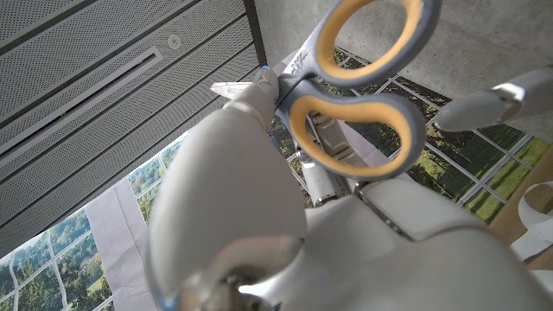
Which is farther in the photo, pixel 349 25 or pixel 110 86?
pixel 110 86

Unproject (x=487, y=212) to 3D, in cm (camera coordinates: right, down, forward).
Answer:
(57.9, 12.8, 51.6)

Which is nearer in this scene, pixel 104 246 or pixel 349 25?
pixel 104 246

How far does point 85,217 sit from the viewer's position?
60.4 cm

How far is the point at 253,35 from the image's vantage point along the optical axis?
1.47 meters

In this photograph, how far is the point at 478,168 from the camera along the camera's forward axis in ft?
1.84

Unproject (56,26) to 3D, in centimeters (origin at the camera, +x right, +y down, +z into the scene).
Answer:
(-93.5, -53.5, 83.6)

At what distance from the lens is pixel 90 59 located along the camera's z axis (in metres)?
0.97

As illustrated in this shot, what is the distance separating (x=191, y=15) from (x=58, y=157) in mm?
1094

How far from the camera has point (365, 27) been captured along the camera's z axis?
0.81 metres

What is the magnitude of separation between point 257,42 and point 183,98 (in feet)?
2.31

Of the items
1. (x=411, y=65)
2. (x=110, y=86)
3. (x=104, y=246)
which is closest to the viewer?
(x=104, y=246)

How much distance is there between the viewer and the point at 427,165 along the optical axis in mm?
593

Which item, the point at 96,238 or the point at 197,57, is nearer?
the point at 96,238

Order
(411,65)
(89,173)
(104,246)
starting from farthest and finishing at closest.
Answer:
1. (89,173)
2. (411,65)
3. (104,246)

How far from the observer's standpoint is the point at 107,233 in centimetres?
58.1

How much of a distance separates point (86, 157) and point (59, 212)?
0.44 m

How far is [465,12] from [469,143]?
13.81 inches

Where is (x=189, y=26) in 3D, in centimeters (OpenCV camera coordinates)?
(-49.5, -74.2, 115.9)

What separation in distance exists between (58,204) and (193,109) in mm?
1054

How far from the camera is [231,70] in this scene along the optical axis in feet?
4.98

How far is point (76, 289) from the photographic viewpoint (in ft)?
1.76

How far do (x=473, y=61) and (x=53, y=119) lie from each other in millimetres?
1831
